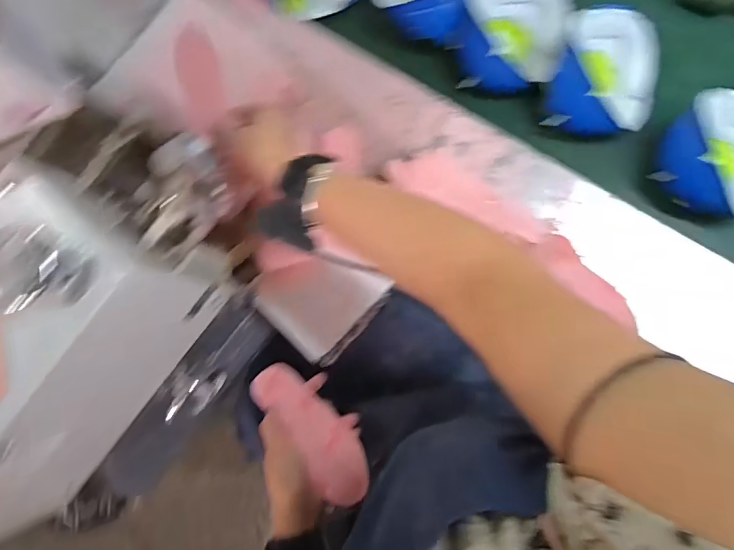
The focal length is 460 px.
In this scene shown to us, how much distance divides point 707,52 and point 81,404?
3.073 ft

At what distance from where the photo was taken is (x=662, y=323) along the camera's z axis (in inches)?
27.53

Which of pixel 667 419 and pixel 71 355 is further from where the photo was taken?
pixel 71 355

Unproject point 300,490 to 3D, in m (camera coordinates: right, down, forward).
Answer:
(-0.068, 0.222, 0.467)

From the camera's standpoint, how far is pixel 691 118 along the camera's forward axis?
541 mm

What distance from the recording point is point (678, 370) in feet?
0.762

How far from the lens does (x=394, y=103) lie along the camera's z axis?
2.243ft

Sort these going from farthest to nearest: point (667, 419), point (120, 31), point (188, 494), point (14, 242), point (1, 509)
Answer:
point (188, 494) > point (120, 31) > point (1, 509) > point (14, 242) > point (667, 419)

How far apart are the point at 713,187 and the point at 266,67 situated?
0.595 meters

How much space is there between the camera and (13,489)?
1.673ft

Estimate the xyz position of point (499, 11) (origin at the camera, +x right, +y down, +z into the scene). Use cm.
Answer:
(17.8, -35.4, 62.8)

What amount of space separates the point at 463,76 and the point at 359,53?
17.1 cm

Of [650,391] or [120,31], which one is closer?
[650,391]

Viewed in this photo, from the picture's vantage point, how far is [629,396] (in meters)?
0.238

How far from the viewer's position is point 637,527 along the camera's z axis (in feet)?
0.617

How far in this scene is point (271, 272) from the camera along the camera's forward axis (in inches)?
24.49

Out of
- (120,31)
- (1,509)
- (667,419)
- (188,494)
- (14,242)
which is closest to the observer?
(667,419)

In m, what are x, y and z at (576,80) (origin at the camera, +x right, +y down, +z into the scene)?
(0.258, -0.240, 0.577)

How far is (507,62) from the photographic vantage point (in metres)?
0.621

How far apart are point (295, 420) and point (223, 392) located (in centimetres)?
23.4

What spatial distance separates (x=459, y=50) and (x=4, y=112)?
0.536 m

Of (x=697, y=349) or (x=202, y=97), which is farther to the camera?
(x=697, y=349)

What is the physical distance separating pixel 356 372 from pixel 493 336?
38.3cm
